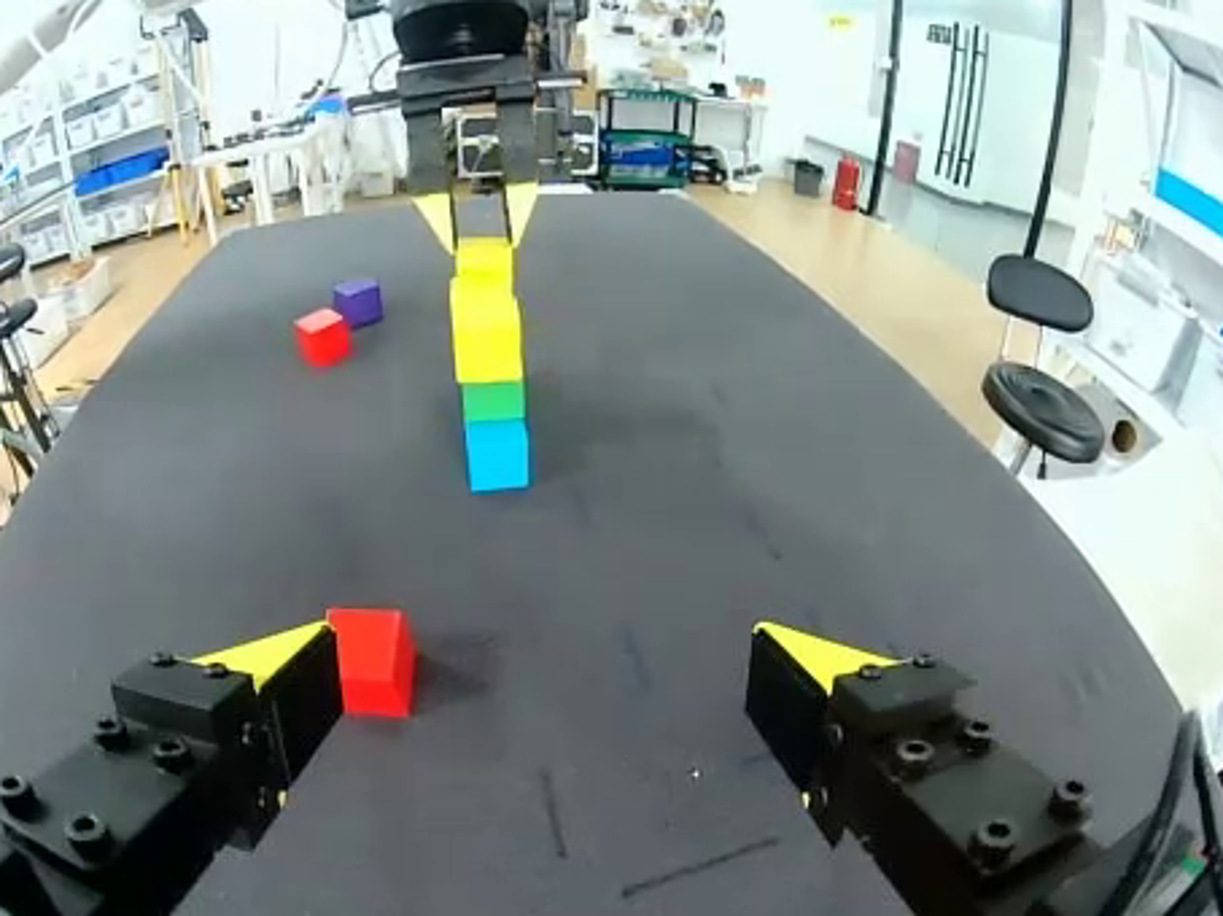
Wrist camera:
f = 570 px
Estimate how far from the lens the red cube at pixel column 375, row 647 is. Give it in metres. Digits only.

0.181

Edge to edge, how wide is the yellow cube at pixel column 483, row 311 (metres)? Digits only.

0.030

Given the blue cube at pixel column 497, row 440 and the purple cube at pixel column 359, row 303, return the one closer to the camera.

blue cube

